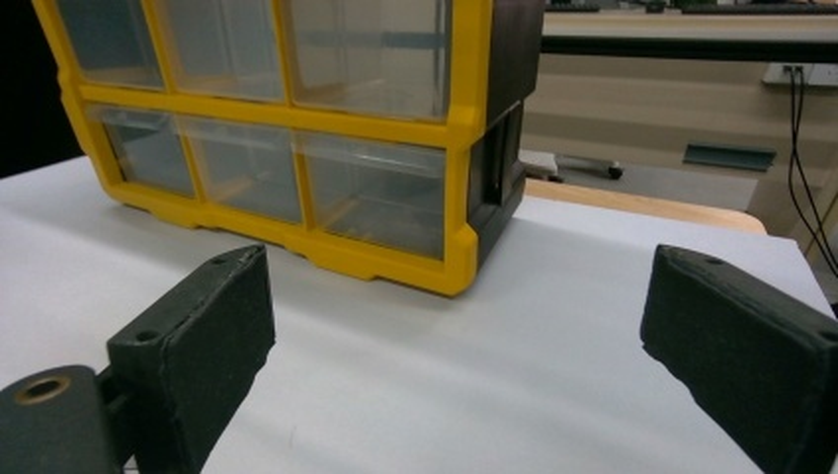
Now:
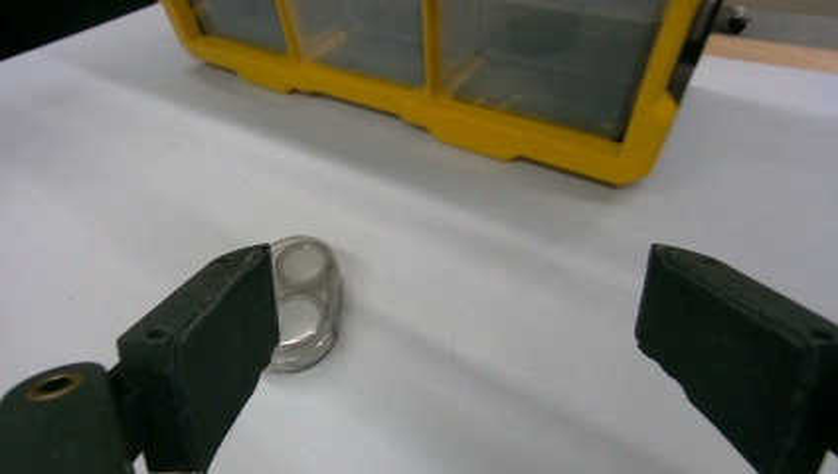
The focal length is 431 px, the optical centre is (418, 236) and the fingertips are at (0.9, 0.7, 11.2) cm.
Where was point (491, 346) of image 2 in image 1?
[326, 432]
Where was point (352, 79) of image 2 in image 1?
[248, 217]
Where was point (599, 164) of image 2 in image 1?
[433, 279]
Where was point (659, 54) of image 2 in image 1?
[448, 198]
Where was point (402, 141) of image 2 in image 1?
[286, 267]
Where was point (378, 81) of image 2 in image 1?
[269, 219]
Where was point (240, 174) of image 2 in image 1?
[133, 297]
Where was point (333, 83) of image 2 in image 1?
[231, 220]
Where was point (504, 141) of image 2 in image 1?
[364, 264]
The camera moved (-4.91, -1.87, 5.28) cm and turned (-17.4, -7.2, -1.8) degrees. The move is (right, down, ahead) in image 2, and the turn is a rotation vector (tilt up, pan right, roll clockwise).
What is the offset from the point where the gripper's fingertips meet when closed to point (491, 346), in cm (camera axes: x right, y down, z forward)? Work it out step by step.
Same point in image 1: (326, 432)
Lens distortion: small
Corrected for the turn = (326, 432) rotated by (17.4, 7.2, 1.8) degrees = (383, 285)
Parallax in x = 383 − 491 = -108 px
Pixels from centre = 383 − 418 = -35 px
Depth = (focal length × move right − pixels from centre × move ahead) ÷ parallax = (431 × (-4.91) − (-35) × 5.28) ÷ (-108) = (-2116.21 − (-184.8)) ÷ (-108) = -1931.41 ÷ (-108) = 17.9 cm
Right of the camera = (x − centre x) × depth ÷ focal length = (491 − 418) × 17.9 ÷ 431 = 3.0 cm
Down from the camera = (y − centre y) × depth ÷ focal length = (346 − 236) × 17.9 ÷ 431 = 4.6 cm
Offset = (right, down, depth) − fingertips = (3.0, 4.6, 17.9) − (0.9, 0.7, 11.2) = (2.1, 3.9, 6.7) cm
If I closed now, would that point be between the fingertips? no
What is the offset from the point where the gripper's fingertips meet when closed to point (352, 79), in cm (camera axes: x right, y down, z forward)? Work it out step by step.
Same point in image 1: (248, 217)
Lens distortion: small
Corrected for the turn = (248, 217) rotated by (17.4, 7.2, 1.8) degrees = (303, 79)
Parallax in x = 303 − 352 = -49 px
Pixels from centre = 303 − 418 = -115 px
Depth = (focal length × move right − pixels from centre × move ahead) ÷ parallax = (431 × (-4.91) − (-115) × 5.28) ÷ (-49) = (-2116.21 − (-607.2)) ÷ (-49) = -1509.01 ÷ (-49) = 30.8 cm
Right of the camera = (x − centre x) × depth ÷ focal length = (352 − 418) × 30.8 ÷ 431 = -4.7 cm
Down from the camera = (y − centre y) × depth ÷ focal length = (79 − 236) × 30.8 ÷ 431 = -11.2 cm
Offset = (right, down, depth) − fingertips = (-4.7, -11.2, 30.8) − (0.9, 0.7, 11.2) = (-5.6, -11.9, 19.6) cm
If I closed now, would that point be between the fingertips? no
